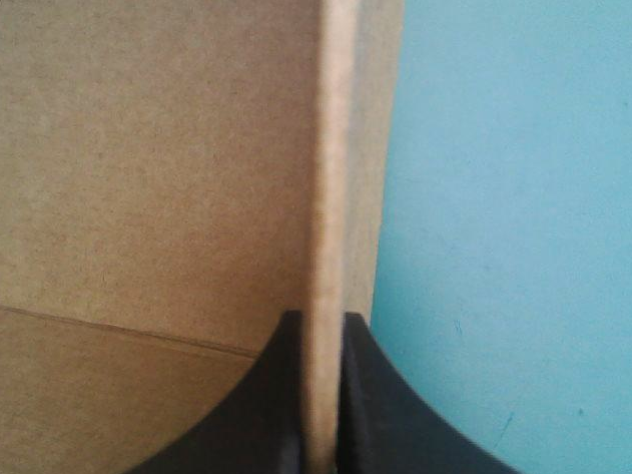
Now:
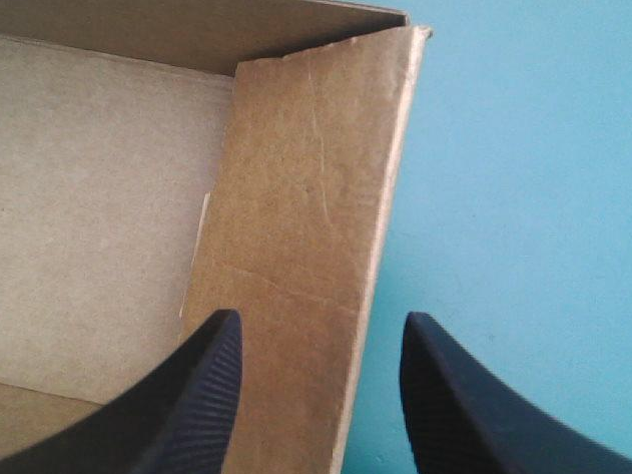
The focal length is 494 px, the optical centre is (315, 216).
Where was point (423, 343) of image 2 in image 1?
on the gripper
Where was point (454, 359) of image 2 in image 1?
on the gripper
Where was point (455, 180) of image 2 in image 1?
[473, 134]
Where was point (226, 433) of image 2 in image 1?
on the gripper
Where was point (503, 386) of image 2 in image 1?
on the gripper
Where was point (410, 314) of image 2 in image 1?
on the gripper
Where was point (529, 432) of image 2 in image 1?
on the gripper
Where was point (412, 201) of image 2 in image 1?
[434, 152]
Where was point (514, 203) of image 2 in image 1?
[527, 153]
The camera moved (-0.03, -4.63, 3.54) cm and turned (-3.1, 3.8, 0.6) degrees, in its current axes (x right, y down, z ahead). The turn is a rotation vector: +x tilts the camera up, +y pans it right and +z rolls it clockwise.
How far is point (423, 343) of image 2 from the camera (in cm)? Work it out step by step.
Match in image 1: it moves with the camera, so can't triangulate
Depth ≈ 10.1 cm
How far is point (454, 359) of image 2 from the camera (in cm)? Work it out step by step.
Match in image 1: it moves with the camera, so can't triangulate
Depth ≈ 9.5 cm
